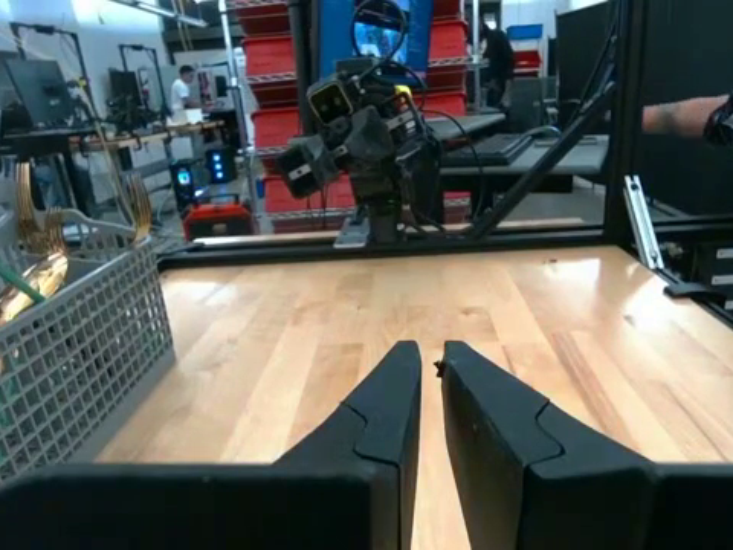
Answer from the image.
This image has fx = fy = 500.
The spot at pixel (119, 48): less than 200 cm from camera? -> no
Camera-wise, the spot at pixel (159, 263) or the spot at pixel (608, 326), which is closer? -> the spot at pixel (608, 326)
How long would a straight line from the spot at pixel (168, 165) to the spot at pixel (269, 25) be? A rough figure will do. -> 270 cm
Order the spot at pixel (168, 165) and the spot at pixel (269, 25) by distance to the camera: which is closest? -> the spot at pixel (269, 25)
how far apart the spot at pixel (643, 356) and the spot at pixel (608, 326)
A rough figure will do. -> 7 cm
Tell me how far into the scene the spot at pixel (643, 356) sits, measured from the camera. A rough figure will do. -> 45 cm
